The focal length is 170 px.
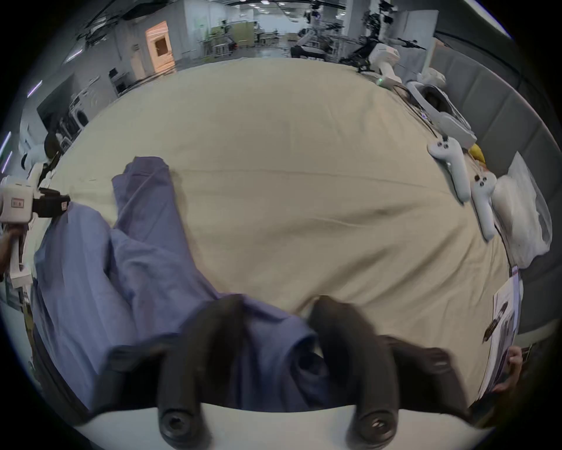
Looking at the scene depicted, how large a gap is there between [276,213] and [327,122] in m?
0.155

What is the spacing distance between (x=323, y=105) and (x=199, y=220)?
24.2cm

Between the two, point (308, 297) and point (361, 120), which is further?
point (361, 120)

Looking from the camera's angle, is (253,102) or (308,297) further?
(253,102)

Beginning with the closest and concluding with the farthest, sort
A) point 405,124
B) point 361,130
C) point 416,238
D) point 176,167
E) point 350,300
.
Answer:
point 350,300 < point 416,238 < point 176,167 < point 361,130 < point 405,124

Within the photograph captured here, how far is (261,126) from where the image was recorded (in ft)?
0.566

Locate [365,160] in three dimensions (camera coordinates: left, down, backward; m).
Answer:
(-0.091, -0.070, -0.156)

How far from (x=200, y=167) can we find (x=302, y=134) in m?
0.115

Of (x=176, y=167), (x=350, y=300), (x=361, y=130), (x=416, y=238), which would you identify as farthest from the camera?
(x=361, y=130)

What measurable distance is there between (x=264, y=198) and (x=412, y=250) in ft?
0.444

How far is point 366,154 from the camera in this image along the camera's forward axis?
16.1 cm

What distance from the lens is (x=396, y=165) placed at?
0.160 meters

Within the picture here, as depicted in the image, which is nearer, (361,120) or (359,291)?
(359,291)

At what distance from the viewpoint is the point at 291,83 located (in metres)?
0.256

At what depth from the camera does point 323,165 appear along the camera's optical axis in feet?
0.483

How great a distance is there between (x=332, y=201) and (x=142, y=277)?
0.165 meters

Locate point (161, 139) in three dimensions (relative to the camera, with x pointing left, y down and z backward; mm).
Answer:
(159, -114, -164)

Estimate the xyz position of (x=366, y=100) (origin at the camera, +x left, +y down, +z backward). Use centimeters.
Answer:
(-17.9, -26.0, -25.2)

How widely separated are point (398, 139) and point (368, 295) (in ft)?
0.762

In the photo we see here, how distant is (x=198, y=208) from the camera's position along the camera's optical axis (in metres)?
0.121

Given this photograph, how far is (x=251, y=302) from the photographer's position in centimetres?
9.3

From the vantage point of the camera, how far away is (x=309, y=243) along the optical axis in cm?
11.4

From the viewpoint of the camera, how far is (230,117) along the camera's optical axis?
18.2 cm
